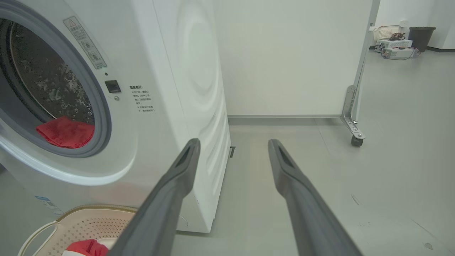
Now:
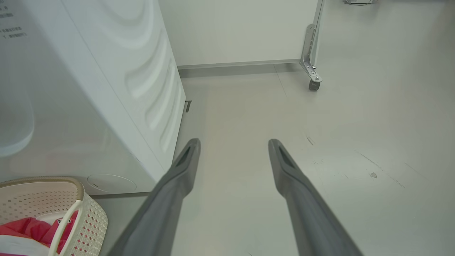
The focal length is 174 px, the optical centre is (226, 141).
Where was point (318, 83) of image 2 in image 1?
[361, 140]
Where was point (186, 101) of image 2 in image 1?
[231, 147]
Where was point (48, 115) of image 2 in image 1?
[144, 161]
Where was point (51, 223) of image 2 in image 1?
[108, 247]
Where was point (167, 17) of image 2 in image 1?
[223, 79]
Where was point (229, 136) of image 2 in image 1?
[270, 185]
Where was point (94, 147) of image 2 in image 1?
hidden
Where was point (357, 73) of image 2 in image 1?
[403, 130]
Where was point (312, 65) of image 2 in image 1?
[354, 120]
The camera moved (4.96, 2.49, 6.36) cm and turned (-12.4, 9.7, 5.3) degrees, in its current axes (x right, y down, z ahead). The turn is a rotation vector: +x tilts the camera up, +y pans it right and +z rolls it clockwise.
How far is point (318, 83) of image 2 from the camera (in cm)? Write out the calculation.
Match in image 1: (361, 140)
Lens distortion: small
Corrected for the turn = (361, 140) rotated by (12.4, -9.7, -5.3) degrees = (320, 93)
Parallax in y = 93 - 83 = 10 px
Pixels from centre = 93 - 141 = -48 px
Depth = (focal length * move down - pixels from centre * move ahead) / parallax = (174 * 2.49 - (-48) * 6.36) / 10 = (433.26 - (-305.28)) / 10 = 738.54 / 10 = 73.9 cm
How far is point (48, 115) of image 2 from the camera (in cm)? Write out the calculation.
Match in image 1: (144, 161)
Lens distortion: too large to triangulate
Depth by eye ~ 25.2 cm
